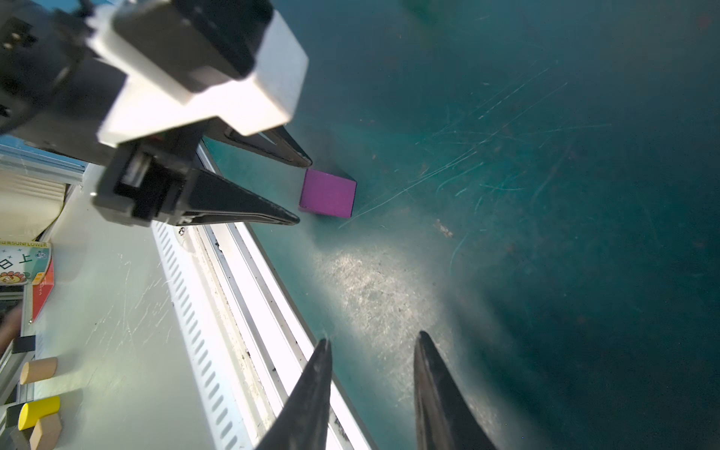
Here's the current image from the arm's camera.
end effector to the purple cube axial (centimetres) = 12
